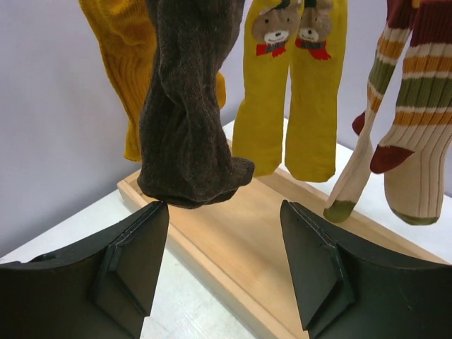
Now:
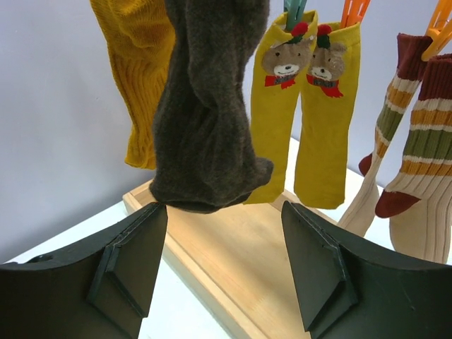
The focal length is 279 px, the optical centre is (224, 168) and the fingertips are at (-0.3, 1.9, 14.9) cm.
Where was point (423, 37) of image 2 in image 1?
out of view
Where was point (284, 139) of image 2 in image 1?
[278, 109]
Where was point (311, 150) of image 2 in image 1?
[301, 119]
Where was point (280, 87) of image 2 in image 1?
[271, 56]
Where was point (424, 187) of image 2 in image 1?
[417, 138]
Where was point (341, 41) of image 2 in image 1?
out of view
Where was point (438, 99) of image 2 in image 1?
[430, 43]
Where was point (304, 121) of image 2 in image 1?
[293, 89]
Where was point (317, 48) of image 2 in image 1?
[304, 9]
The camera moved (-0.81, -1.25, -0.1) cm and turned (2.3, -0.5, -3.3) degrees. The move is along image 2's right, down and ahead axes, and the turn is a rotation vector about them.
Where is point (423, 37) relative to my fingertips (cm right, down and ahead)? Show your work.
Same point in image 1: out of view, so can't triangulate
Estimated depth ≈ 24.9 cm
Right of the camera ≈ 18.0 cm
Down from the camera ≈ -11.8 cm
Offset = (right, down, depth) − fingertips = (18.0, -11.8, 24.9) − (-0.3, 1.9, 14.9) = (18.3, -13.7, 10.0) cm
Would closing now pinch that exact spot? no
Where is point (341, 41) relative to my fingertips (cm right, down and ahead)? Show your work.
Same point in image 1: out of view, so can't triangulate
Estimated depth ≈ 27.1 cm
Right of the camera ≈ 11.5 cm
Down from the camera ≈ -12.5 cm
Offset = (right, down, depth) − fingertips = (11.5, -12.5, 27.1) − (-0.3, 1.9, 14.9) = (11.8, -14.4, 12.2) cm
Would closing now pinch that exact spot? no
